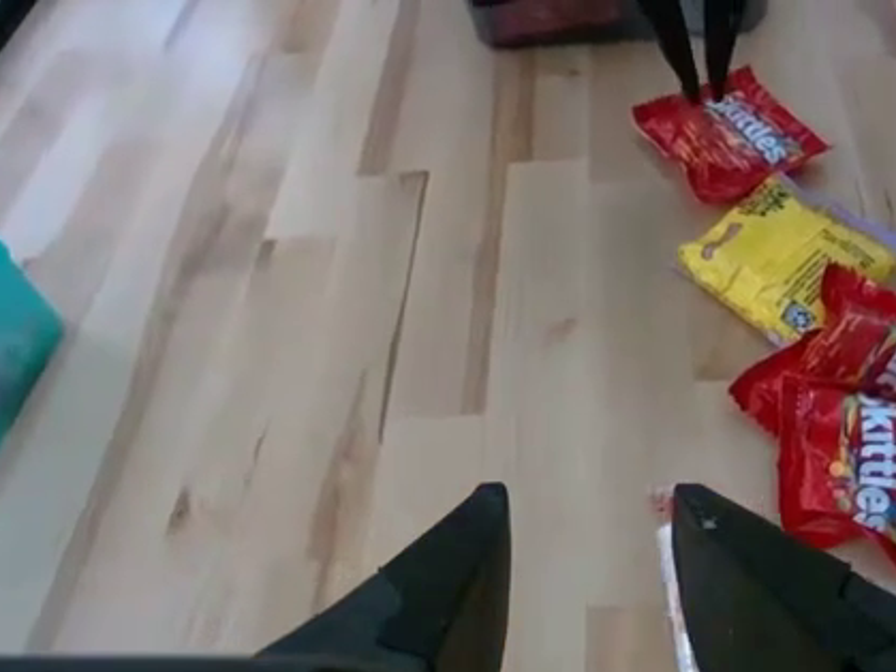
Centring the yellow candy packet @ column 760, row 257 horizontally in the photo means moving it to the left.
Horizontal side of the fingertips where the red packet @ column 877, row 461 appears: right
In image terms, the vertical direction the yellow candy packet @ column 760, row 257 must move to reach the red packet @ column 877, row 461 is down.
